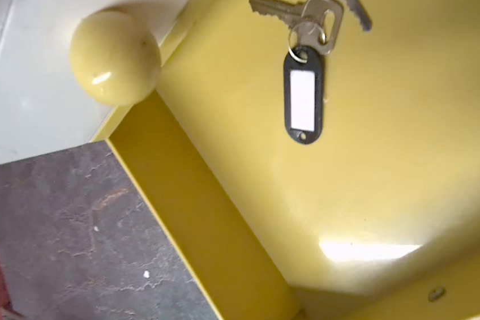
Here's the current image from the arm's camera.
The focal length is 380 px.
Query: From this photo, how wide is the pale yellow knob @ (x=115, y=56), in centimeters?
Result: 2.7
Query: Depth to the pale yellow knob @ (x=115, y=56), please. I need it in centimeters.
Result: 11.7
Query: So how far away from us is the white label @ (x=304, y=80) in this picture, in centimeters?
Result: 19.5
